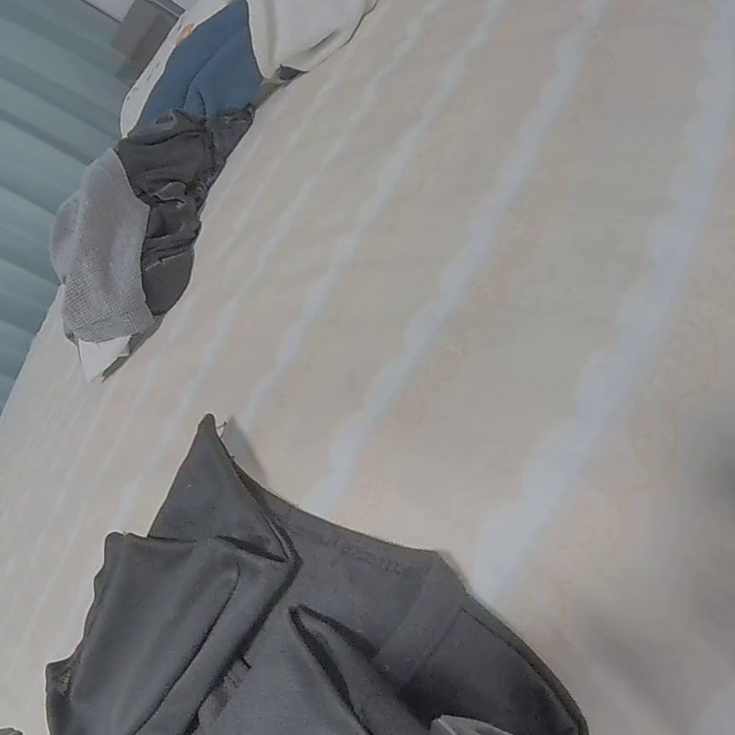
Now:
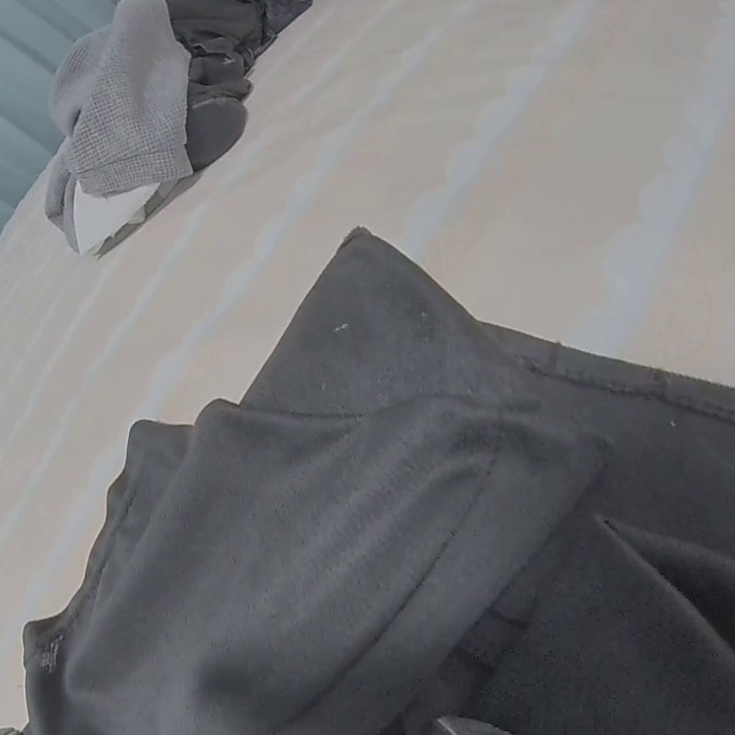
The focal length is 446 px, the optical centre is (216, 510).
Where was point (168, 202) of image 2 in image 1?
[142, 342]
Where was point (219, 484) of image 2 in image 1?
[142, 578]
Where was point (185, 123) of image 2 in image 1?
[141, 286]
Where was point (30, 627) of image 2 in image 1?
[49, 666]
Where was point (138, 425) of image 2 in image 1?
[111, 535]
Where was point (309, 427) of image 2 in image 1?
[178, 549]
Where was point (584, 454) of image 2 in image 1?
[283, 577]
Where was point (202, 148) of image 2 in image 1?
[159, 299]
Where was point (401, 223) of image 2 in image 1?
[246, 399]
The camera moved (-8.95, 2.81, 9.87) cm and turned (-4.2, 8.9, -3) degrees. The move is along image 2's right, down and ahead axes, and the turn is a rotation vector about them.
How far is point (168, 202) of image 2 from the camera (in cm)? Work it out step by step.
Match in image 1: (142, 342)
Lens distortion: too large to triangulate
Estimated depth ≈ 28.4 cm
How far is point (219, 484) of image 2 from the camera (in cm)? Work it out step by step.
Match in image 1: (142, 578)
Lens distortion: small
Without the rotation = (142, 578) rotated by (4.2, -8.9, 3) degrees = (67, 541)
Disparity in x = 67 - 219 = -152 px
Pixels from centre = 67 - 216 = -149 px
Depth = (focal length * move right - pixels from centre * move ahead) / disparity = (446 * (-8.95) - (-149) * 9.87) / (-152) = (-3991.7 - (-1470.63)) / (-152) = -2521.07 / (-152) = 16.6 cm
